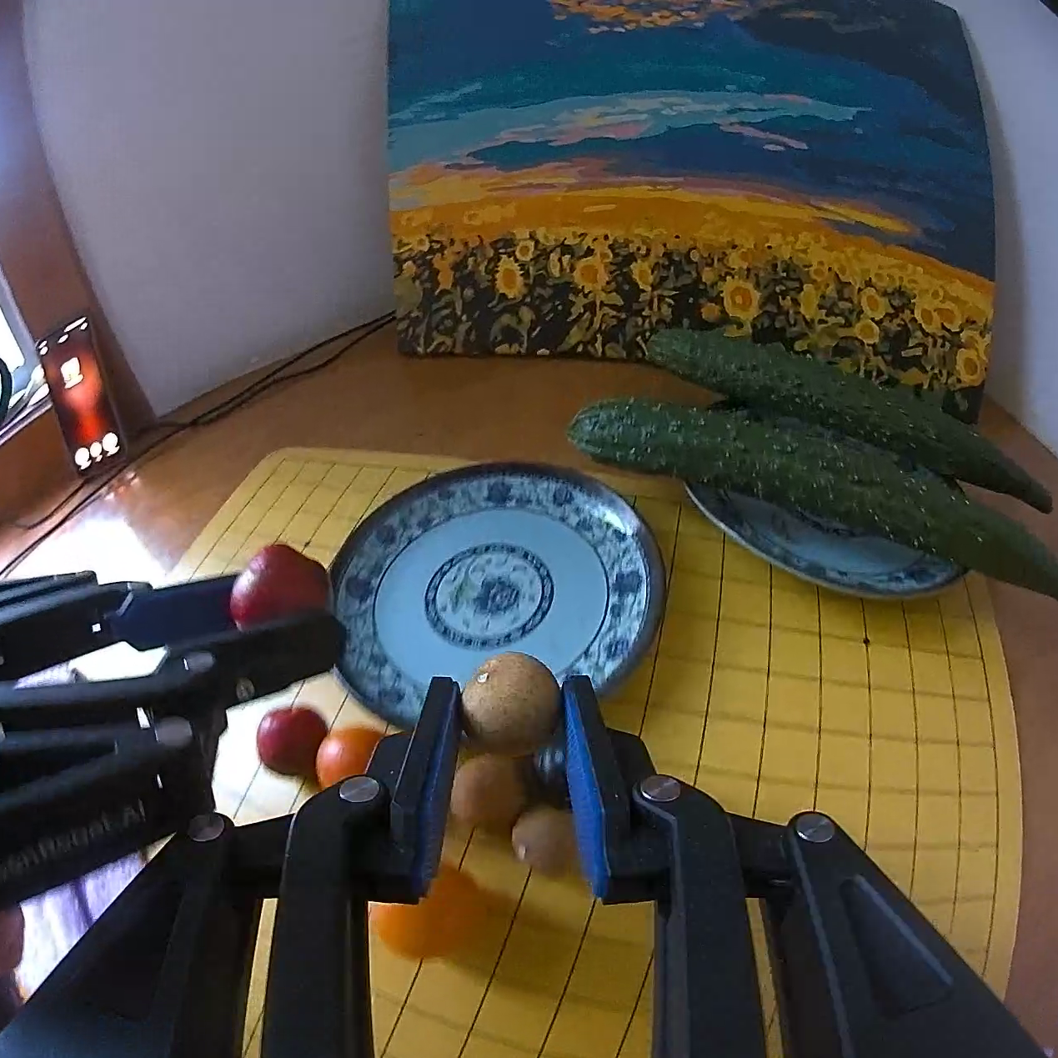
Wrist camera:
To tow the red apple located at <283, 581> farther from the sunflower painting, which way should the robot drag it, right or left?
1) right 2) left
2)
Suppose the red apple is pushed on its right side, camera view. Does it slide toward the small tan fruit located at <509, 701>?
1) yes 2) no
2)
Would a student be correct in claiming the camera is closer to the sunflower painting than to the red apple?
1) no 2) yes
1)
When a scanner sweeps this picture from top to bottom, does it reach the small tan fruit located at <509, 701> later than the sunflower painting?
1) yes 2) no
1)
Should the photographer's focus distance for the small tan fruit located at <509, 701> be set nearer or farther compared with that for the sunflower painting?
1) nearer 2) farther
1)
